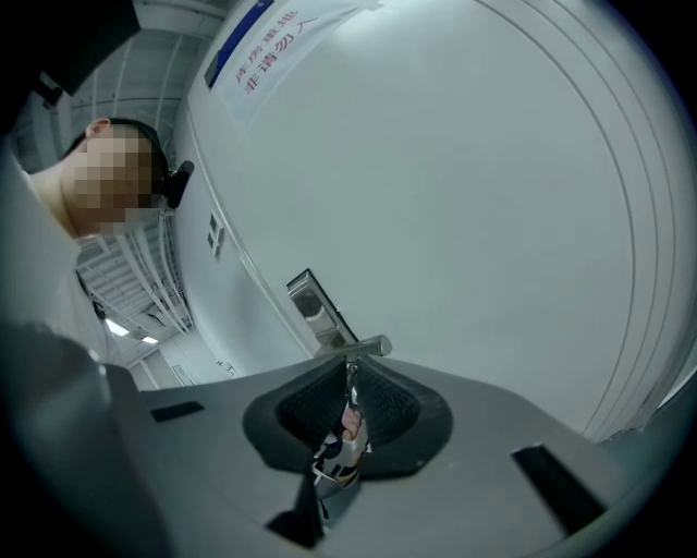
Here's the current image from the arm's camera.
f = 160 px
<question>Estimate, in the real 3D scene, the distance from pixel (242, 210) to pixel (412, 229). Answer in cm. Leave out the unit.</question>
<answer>38.1</answer>
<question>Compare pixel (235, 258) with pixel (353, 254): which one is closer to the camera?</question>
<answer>pixel (353, 254)</answer>
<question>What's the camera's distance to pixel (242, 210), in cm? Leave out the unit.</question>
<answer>34.1</answer>
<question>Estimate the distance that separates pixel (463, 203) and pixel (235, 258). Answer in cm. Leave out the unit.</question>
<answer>58.5</answer>
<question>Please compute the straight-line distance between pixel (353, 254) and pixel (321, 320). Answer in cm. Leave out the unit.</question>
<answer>13.8</answer>
